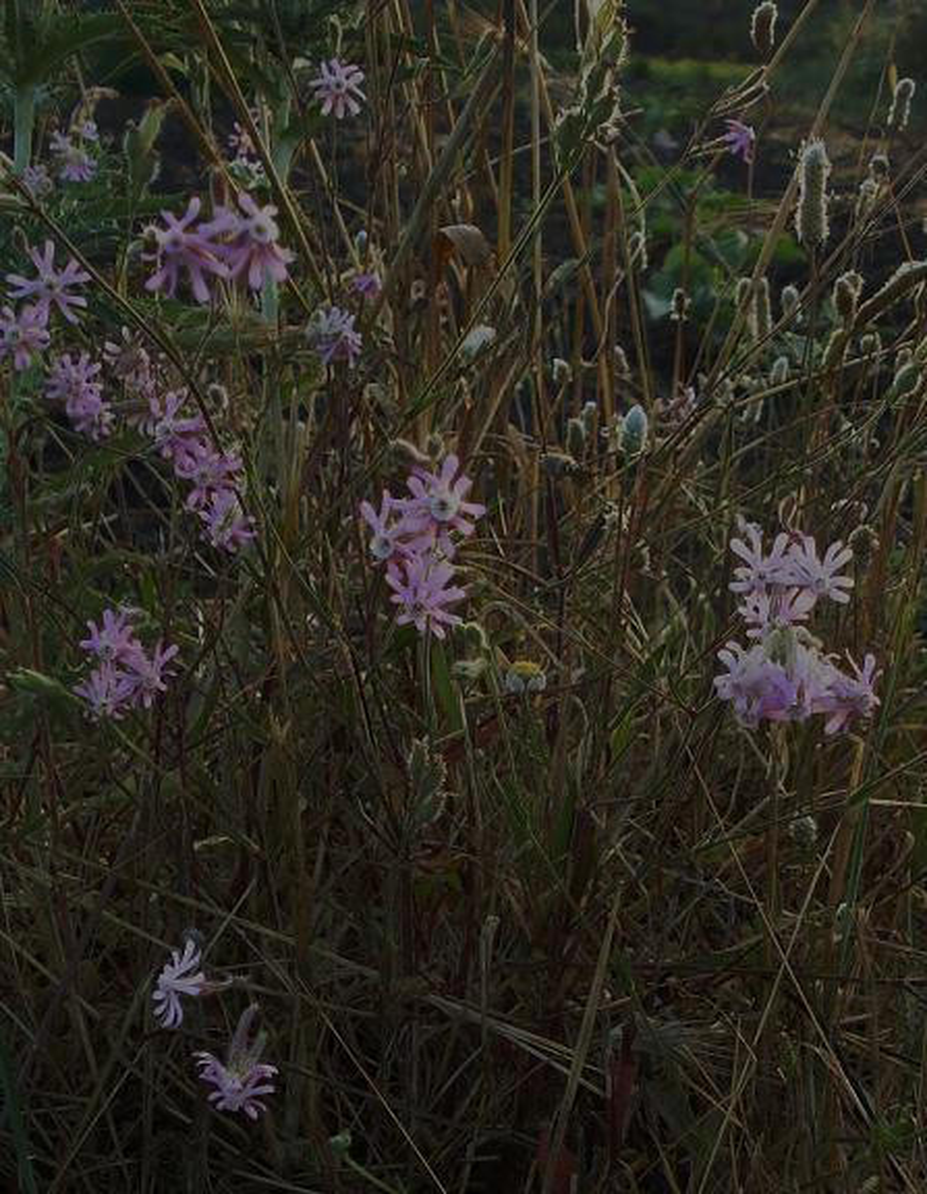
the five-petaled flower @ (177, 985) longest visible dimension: 2.2 centimetres
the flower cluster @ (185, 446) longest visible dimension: 6.1 centimetres
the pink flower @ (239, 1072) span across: 1.8 centimetres
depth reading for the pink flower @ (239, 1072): 68.1 centimetres
